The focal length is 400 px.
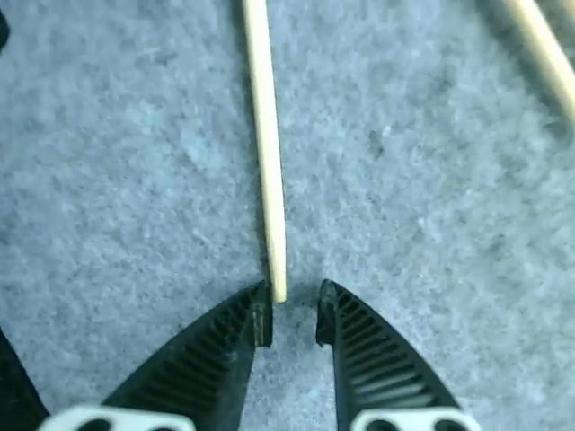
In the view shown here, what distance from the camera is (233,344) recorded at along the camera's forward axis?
0.315ft

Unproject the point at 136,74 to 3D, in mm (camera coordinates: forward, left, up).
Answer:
(109, 43, 38)

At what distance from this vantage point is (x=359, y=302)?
0.110 meters

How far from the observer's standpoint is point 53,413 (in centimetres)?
13.3

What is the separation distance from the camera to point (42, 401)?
0.432ft

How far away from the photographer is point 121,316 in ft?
0.413

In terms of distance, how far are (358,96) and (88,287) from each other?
0.098m

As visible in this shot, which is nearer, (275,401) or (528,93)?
(528,93)

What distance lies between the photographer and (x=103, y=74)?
0.109 metres

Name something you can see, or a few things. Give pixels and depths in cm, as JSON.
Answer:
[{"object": "single chopstick", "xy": [265, 135], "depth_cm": 11.0}]

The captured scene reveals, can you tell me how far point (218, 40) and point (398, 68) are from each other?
48mm

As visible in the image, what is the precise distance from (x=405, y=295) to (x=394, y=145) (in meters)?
0.046

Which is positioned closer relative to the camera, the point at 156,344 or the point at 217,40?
the point at 217,40

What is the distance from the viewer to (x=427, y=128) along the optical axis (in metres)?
0.113

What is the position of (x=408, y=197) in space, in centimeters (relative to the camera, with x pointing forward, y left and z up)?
(11.8, -3.2, 0.5)

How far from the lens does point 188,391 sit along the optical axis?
0.082m

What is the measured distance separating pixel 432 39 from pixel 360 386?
88 mm
